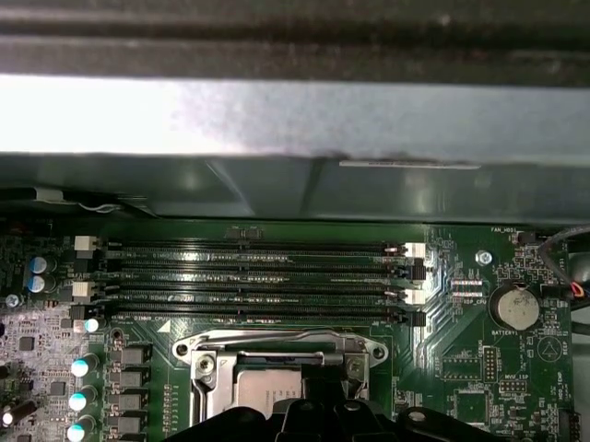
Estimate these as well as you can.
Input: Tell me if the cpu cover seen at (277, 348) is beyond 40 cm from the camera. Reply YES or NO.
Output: NO
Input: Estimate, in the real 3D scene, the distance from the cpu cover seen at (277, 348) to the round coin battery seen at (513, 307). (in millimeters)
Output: roughly 114 mm
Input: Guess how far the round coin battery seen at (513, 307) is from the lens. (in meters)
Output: Maybe 0.172 m.
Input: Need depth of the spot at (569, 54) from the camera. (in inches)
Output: About 1.2 in from the camera.
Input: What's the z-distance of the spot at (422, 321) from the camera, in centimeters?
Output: The spot at (422, 321) sits about 16.1 cm away.
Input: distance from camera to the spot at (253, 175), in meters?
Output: The spot at (253, 175) sits about 0.086 m away.
